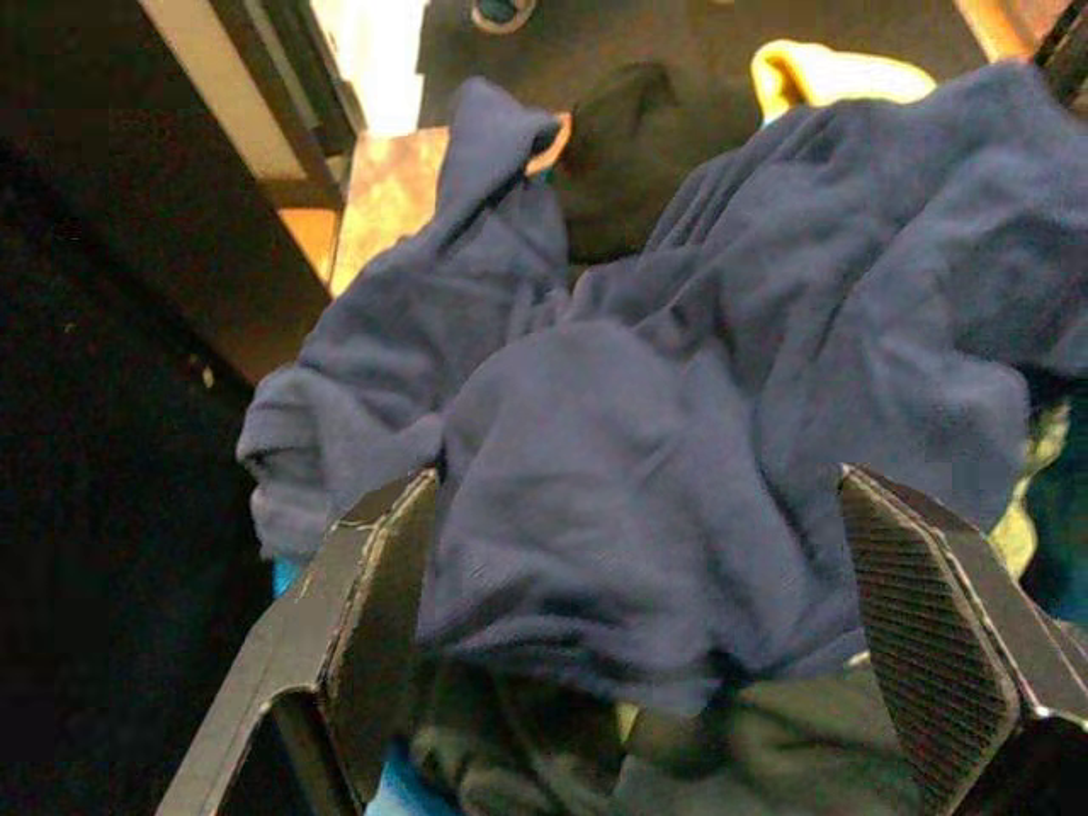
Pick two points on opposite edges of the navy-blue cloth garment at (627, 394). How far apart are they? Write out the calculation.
Real span ≈ 22.9 cm
Edge pixels: (254, 407), (1024, 382)
Span in the image = √((1024 − 254)² + (407 − 382)²) = 770 px
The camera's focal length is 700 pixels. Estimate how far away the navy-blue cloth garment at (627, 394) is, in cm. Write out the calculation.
Depth = focal length × real span ÷ span in the image = 700 × 22.9 ÷ 770 = 20.8 cm
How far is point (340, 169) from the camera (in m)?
1.052
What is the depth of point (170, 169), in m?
0.254
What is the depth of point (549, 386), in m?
0.222
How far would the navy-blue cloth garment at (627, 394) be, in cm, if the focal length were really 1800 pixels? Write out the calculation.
Depth = focal length × real span ÷ span in the image = 1800 × 22.9 ÷ 770 = 53.5 cm
